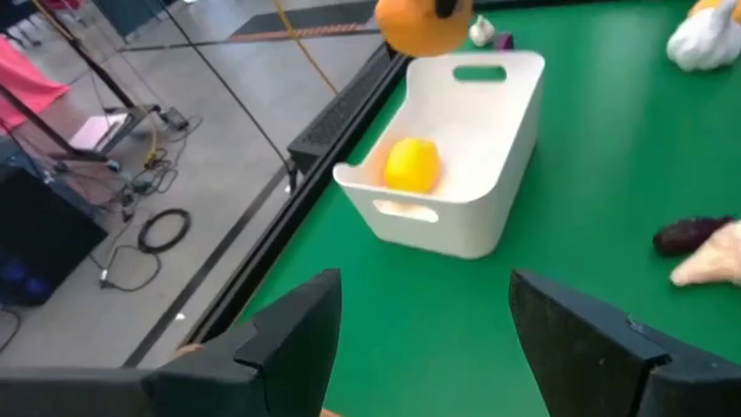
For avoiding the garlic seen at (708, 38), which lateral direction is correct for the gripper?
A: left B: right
A: left
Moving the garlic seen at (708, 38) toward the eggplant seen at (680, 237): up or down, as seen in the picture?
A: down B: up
A: down
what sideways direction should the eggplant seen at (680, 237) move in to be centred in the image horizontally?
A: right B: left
B: left
